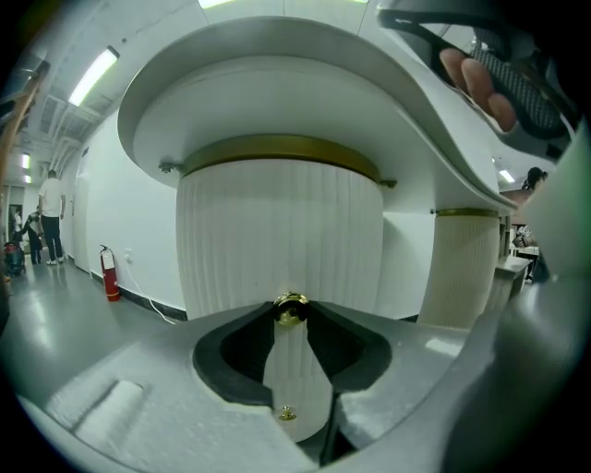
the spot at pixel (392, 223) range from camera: 0.629 m
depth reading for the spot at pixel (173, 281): 0.718 m
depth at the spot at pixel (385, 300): 0.685 m
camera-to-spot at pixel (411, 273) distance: 0.675 m
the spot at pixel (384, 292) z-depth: 0.680 m
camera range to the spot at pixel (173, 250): 0.702 m
